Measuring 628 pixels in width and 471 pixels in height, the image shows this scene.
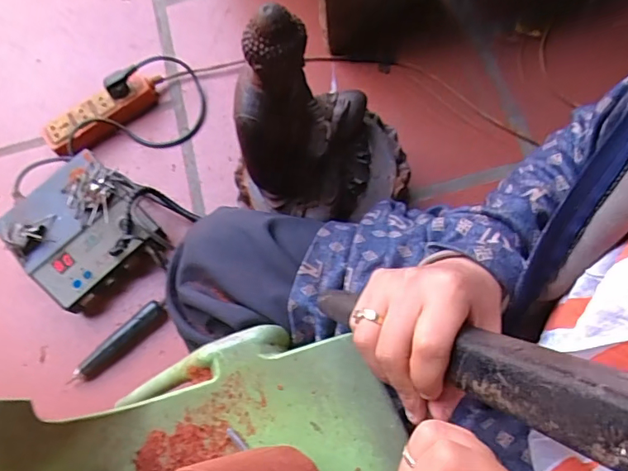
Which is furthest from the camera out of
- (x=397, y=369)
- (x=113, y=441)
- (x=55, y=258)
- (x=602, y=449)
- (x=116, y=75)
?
(x=116, y=75)

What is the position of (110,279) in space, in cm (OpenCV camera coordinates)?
(-29.4, 6.4, 70.4)

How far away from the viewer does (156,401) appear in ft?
1.405

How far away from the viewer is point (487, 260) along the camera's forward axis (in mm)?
323

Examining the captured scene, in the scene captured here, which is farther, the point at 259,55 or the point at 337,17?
the point at 337,17

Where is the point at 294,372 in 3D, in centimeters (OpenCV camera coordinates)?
(-1.7, 11.7, 42.1)

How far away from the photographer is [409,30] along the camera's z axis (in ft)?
2.972

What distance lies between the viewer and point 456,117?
77.4cm

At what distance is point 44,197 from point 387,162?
484 mm

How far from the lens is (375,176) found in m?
0.633

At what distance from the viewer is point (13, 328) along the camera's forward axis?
2.342ft

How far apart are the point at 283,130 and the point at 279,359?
0.226 meters

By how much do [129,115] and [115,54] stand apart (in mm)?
139

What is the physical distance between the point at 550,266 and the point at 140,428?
1.157ft

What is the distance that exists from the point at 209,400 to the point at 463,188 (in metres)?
0.497

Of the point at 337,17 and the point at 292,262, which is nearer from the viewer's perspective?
the point at 292,262

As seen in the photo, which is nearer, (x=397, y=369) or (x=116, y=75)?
(x=397, y=369)

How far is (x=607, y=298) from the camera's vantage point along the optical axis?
262 millimetres

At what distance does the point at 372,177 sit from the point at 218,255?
247 millimetres

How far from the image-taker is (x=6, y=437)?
32.3 cm

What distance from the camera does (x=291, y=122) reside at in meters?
0.515

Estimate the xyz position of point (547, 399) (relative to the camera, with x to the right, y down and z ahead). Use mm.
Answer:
(97, 68, 208)

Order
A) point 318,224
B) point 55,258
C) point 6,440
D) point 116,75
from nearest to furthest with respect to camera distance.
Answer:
point 6,440
point 318,224
point 55,258
point 116,75
